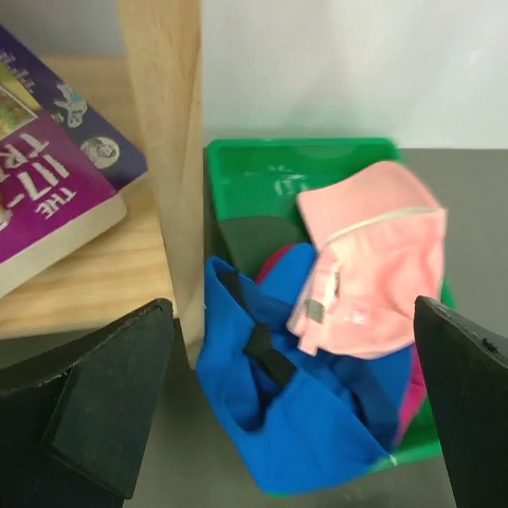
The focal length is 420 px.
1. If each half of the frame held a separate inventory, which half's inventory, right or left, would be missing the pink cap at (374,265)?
left
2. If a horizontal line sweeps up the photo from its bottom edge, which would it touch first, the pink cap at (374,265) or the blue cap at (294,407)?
the blue cap
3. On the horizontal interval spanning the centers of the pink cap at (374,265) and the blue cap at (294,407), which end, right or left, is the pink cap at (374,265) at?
right
